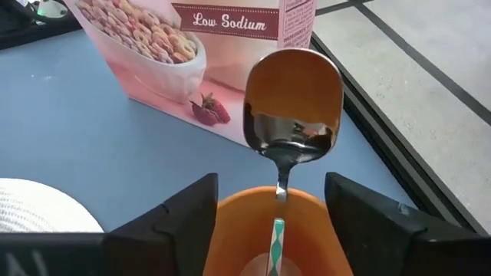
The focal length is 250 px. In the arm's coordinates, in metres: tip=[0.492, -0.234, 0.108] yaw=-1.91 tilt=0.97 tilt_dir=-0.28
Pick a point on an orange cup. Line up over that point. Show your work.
Orange cup: at (307, 230)
Going straight down, the gripper lands at: (269, 189)
Error right in the image ≈ 0.018 m
Error up in the image ≈ -0.013 m
Image right, in the arm's axes = (cos(yaw), sin(yaw)) = (cos(-1.91), sin(-1.91)) = (-0.333, -0.943)
Image up, in the arm's axes = (-sin(yaw), cos(yaw)) = (0.943, -0.333)
Move = error right × image right + error up × image up = 0.018 × (-0.333, -0.943) + (-0.013) × (0.943, -0.333) = (-0.018, -0.013) m
New position = tip + move = (0.492, -0.234) + (-0.018, -0.013) = (0.474, -0.247) m
Distance to move = √((-0.018)² + (-0.013)²) = 0.022 m
Already lined up (within 0.02 m)? 0.022 ≥ 0.02, so no
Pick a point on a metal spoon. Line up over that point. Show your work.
Metal spoon: at (291, 100)
Going straight down, the gripper lands at: (269, 189)
Error right in the image ≈ 0.013 m
Error up in the image ≈ 0.035 m
Image right, in the arm's axes = (cos(yaw), sin(yaw)) = (cos(-1.91), sin(-1.91)) = (-0.333, -0.943)
Image up, in the arm's axes = (-sin(yaw), cos(yaw)) = (0.943, -0.333)
Move = error right × image right + error up × image up = 0.013 × (-0.333, -0.943) + 0.035 × (0.943, -0.333) = (0.029, -0.024) m
New position = tip + move = (0.492, -0.234) + (0.029, -0.024) = (0.521, -0.258) m
Distance to move = √(0.029² + (-0.024)²) = 0.038 m
Already lined up (within 0.02 m)? 0.038 ≥ 0.02, so no
